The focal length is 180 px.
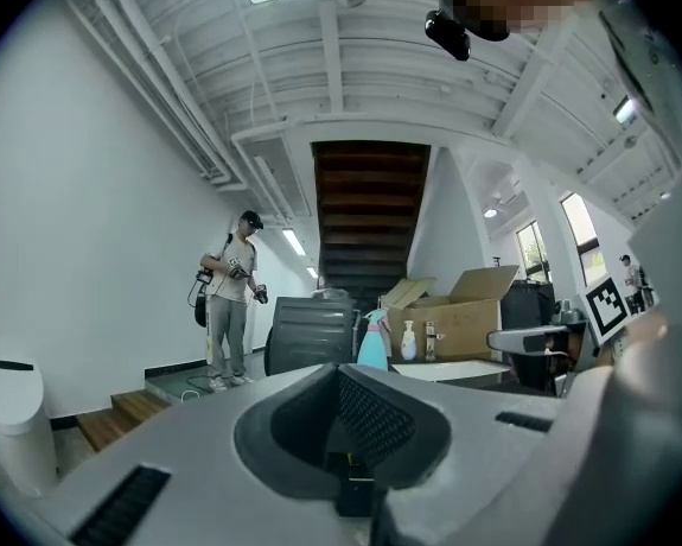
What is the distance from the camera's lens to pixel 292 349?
1012mm

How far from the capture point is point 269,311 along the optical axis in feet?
11.313

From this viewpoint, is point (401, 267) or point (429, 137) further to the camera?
point (401, 267)

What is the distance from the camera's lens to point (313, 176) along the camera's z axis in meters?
1.978

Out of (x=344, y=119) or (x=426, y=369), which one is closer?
(x=426, y=369)

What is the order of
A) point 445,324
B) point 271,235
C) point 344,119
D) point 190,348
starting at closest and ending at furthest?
point 445,324
point 344,119
point 190,348
point 271,235

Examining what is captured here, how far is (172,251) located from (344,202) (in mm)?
1944

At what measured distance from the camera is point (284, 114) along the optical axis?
1.377 meters

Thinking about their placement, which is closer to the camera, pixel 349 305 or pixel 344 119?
pixel 349 305

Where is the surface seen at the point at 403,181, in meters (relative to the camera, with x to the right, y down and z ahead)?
(0.718, -1.046, 1.864)

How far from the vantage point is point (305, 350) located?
3.313ft

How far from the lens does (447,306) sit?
80.7 cm

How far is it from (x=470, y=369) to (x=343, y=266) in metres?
2.320

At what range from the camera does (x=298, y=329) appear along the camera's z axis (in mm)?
1050

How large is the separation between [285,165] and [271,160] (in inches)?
7.36

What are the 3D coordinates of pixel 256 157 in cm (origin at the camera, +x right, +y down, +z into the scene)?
(-86.4, -121.7, 157.2)

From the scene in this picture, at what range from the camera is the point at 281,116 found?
1.399m

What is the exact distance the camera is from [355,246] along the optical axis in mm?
2523

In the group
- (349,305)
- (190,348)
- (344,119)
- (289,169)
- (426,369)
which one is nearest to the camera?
(426,369)

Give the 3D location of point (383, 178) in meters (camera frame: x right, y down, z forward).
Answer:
(0.485, -1.063, 1.868)

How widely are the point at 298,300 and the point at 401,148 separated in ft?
6.226

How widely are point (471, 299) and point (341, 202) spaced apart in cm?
168.0

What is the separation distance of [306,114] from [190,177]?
1397 millimetres
